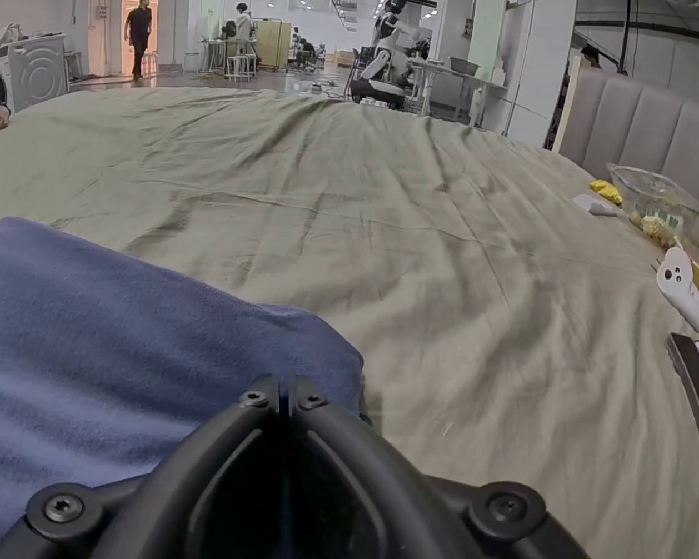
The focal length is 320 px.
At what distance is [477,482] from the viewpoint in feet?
0.419

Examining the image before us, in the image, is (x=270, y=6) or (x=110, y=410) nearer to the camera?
(x=110, y=410)

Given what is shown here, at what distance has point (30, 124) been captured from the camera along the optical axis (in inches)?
15.19

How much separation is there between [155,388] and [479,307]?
0.696ft

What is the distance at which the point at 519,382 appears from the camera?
179mm

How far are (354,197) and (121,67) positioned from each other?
7930mm

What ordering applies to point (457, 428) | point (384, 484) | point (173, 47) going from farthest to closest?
point (173, 47) > point (457, 428) > point (384, 484)

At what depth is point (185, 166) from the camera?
0.308 metres

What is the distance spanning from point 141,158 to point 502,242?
430 millimetres

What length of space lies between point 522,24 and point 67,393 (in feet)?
13.785

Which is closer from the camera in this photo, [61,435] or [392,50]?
[61,435]

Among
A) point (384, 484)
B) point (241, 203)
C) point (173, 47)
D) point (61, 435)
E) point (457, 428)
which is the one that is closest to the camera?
point (384, 484)

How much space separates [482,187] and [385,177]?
16.7 centimetres

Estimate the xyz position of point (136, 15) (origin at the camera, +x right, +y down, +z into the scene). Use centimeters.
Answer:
(-395.1, -519.6, 364.7)

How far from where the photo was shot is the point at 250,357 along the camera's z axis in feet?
0.444

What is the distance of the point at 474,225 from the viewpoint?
0.332m

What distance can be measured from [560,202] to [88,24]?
8248 mm

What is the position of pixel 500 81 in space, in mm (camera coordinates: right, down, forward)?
(1841, -2136, 2896)

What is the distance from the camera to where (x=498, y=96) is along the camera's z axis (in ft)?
10.436

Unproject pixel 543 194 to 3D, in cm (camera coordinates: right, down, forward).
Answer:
(36.0, -13.9, 49.9)

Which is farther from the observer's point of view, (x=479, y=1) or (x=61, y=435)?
(x=479, y=1)

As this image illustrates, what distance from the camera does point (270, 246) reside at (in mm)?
229

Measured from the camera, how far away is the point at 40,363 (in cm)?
9.4
